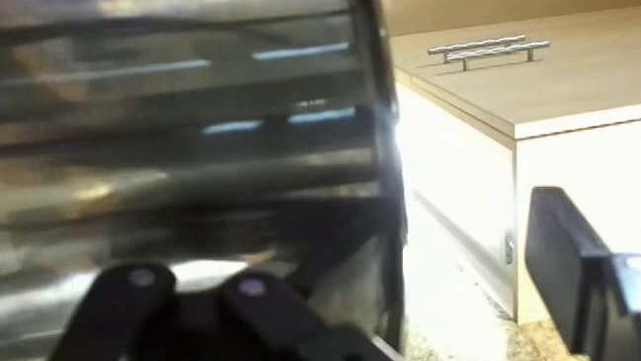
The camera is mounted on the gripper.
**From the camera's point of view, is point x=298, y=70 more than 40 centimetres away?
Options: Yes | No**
No

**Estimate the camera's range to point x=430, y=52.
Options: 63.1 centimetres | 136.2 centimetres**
136.2 centimetres

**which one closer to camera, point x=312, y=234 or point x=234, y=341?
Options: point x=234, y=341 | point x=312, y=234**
point x=234, y=341

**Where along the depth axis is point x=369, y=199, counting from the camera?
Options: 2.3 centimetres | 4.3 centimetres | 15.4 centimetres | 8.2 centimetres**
15.4 centimetres

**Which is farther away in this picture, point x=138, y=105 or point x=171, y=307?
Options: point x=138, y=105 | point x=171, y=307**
point x=138, y=105

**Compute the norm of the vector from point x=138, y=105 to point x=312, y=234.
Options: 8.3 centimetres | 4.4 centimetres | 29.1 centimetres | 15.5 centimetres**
4.4 centimetres

